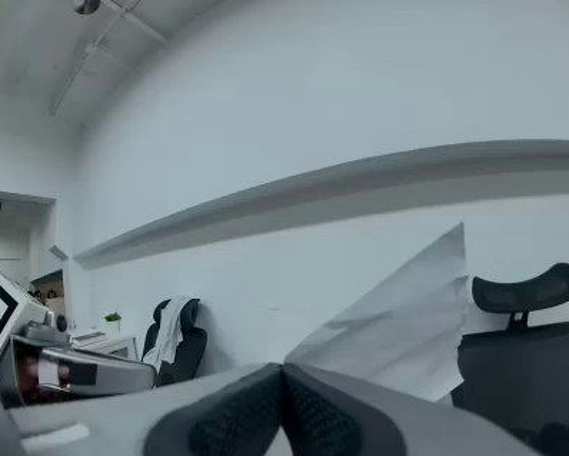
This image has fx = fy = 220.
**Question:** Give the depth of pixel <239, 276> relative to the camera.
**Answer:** 1047 mm

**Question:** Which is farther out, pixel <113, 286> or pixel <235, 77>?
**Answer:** Pixel <113, 286>

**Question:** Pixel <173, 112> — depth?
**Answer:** 1241 mm

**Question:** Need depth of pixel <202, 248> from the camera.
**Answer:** 1179 mm

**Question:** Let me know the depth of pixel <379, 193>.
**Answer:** 831 mm

